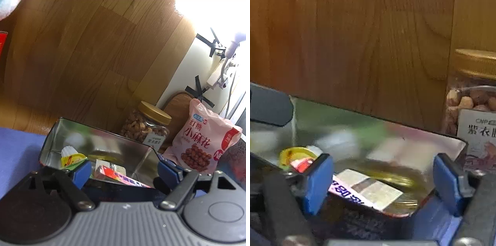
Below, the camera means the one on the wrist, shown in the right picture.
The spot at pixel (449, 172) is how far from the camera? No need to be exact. 11 cm.
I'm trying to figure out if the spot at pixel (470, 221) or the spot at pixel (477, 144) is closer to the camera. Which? The spot at pixel (470, 221).
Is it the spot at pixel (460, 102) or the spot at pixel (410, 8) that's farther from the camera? The spot at pixel (410, 8).
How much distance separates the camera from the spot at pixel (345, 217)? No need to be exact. 16 cm.
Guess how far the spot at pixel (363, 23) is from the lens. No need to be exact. 35 cm.
